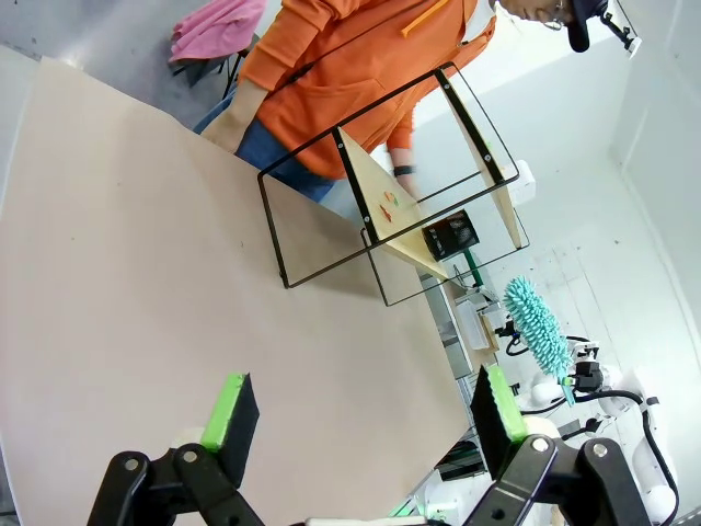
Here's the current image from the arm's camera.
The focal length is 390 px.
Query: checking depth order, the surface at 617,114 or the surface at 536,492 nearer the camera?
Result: the surface at 536,492
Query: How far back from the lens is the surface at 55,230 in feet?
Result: 0.9 ft
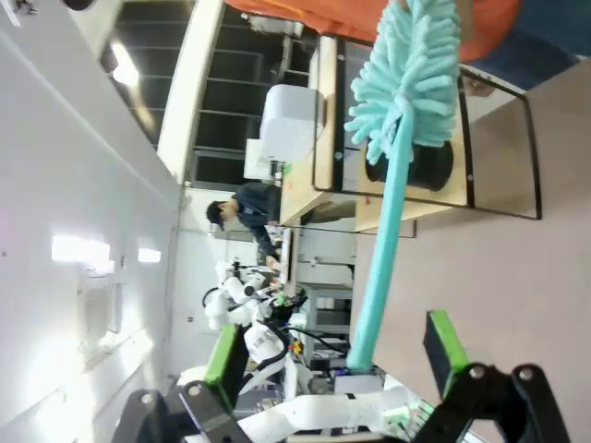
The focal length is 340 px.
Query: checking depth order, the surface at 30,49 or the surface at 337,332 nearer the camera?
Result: the surface at 30,49
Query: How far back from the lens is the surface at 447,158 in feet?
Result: 1.3 ft
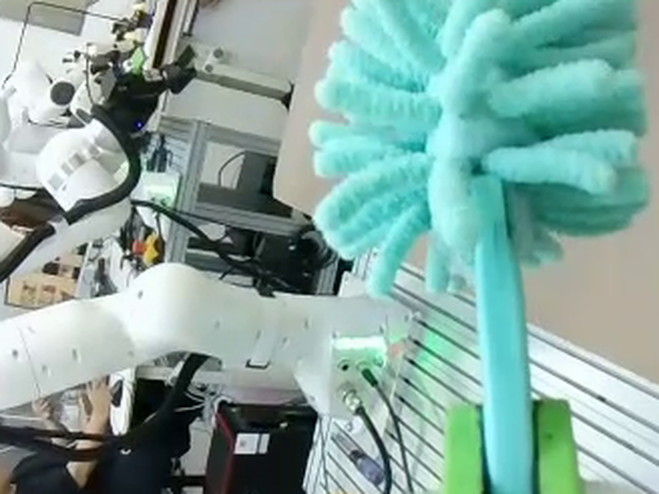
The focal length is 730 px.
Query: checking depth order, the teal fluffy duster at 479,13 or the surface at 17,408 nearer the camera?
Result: the teal fluffy duster at 479,13
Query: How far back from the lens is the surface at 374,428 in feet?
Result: 3.5 ft
